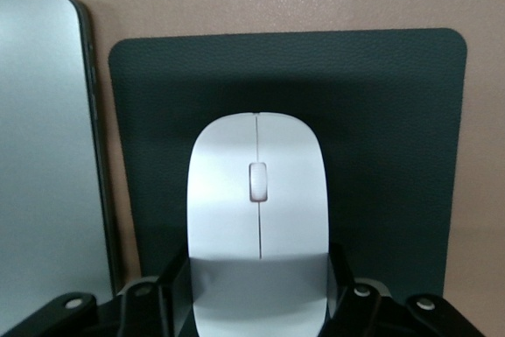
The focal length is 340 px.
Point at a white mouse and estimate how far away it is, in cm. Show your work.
Pixel: (257, 210)
Edge pixels: (187, 224), (327, 224)
Size in the image = 327 - 187 = 140 px
Actual size: about 5.6 cm
Distance from the camera = focal length * actual size / size in the image = 340 * 5.6 / 140 = 13.6 cm
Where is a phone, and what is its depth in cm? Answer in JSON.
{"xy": [59, 244], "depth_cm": 16.6}
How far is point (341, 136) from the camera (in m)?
0.162
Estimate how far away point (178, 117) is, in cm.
16.0
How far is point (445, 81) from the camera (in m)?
0.156
